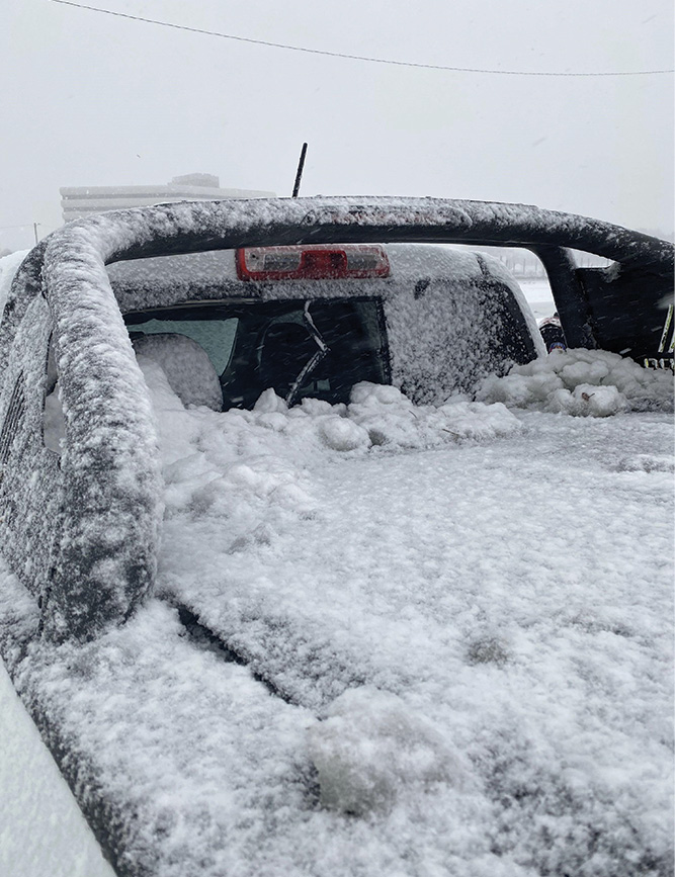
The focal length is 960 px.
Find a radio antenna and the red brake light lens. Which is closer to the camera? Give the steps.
Radio antenna: at (300, 170), depth ≈ 272.9 cm
Red brake light lens: at (313, 262), depth ≈ 228.3 cm
Depths: 228.3 < 272.9
Closer: red brake light lens
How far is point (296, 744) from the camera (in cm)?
119.3
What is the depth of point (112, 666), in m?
1.311
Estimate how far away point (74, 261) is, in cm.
159.9
